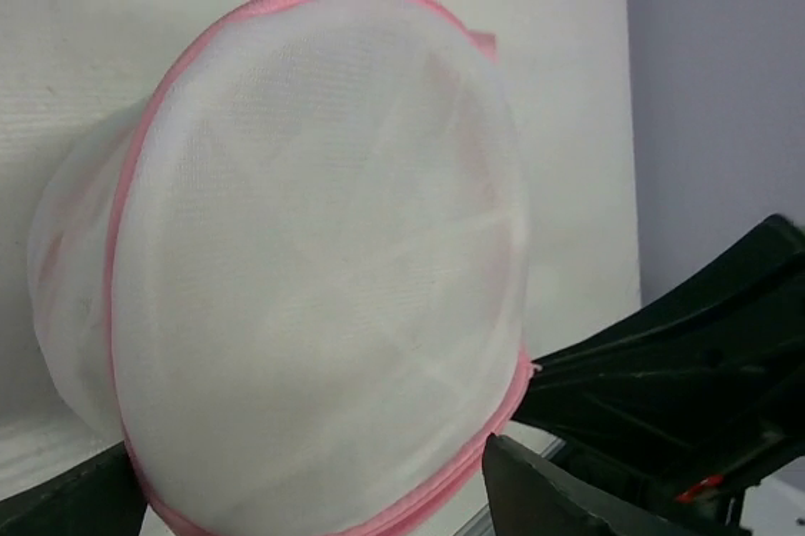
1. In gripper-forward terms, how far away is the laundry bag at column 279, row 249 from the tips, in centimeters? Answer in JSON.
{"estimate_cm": 2.4}
